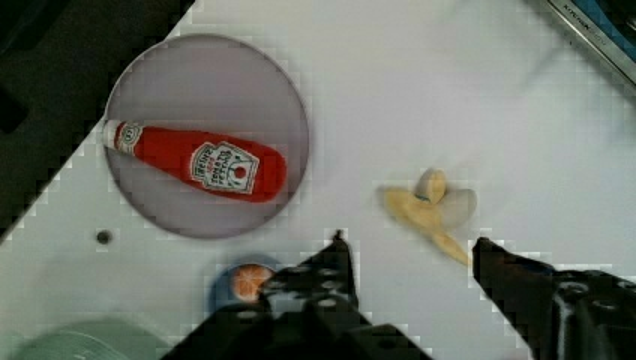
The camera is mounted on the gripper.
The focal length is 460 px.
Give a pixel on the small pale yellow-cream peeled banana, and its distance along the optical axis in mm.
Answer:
(428,209), 578 millimetres
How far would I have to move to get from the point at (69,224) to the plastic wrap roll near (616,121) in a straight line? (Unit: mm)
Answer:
I don't see a plastic wrap roll.
